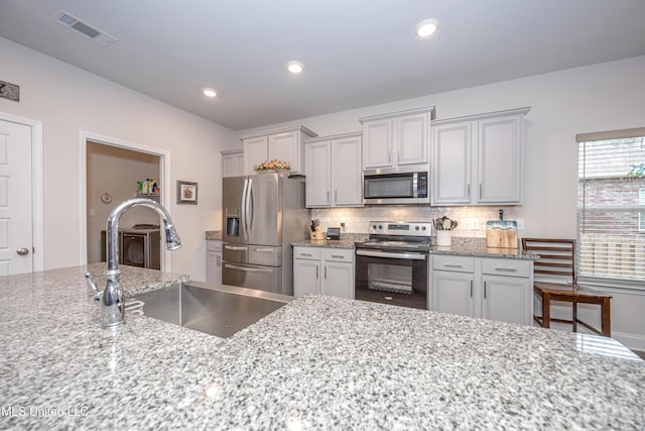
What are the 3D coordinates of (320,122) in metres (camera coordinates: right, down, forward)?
(-0.02, -1.36, 3.78)

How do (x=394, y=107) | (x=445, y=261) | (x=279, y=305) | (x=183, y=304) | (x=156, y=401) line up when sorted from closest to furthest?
(x=156, y=401) < (x=279, y=305) < (x=183, y=304) < (x=445, y=261) < (x=394, y=107)

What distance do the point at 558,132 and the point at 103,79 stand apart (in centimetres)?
483

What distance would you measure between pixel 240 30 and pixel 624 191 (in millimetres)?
3736

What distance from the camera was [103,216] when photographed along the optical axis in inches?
189

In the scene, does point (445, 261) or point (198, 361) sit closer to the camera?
point (198, 361)

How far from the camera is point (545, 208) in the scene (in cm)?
268

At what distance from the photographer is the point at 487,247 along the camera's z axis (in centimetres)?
264

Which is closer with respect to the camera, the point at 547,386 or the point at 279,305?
the point at 547,386

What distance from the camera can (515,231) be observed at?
2578 millimetres

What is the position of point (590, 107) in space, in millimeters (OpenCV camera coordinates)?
(2646, -1066, 2537)

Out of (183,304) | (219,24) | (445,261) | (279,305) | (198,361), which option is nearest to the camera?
(198,361)

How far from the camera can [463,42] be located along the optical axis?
2.16 m

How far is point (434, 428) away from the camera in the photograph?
0.40 m

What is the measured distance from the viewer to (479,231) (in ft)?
9.48

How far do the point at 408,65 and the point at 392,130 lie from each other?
662mm

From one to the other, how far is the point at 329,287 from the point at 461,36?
264 centimetres

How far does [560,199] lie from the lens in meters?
2.63

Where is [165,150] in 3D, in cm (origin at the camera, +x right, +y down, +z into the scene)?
(-206, -85, 337)

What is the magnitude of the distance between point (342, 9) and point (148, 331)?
2198 millimetres

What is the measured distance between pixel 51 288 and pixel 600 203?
13.8ft

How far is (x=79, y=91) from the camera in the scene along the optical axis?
102 inches

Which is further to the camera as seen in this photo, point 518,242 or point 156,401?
point 518,242
